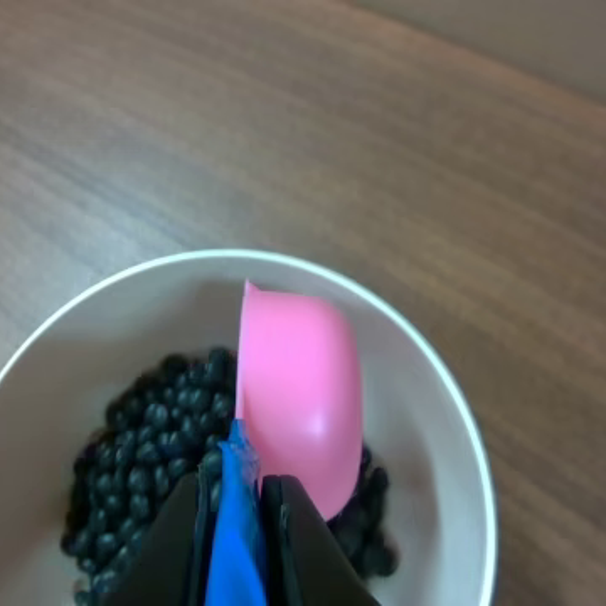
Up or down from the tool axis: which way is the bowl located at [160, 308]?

Down.

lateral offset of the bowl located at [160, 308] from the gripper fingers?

Left: 3.4 centimetres.

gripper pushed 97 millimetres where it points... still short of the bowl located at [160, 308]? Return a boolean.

True

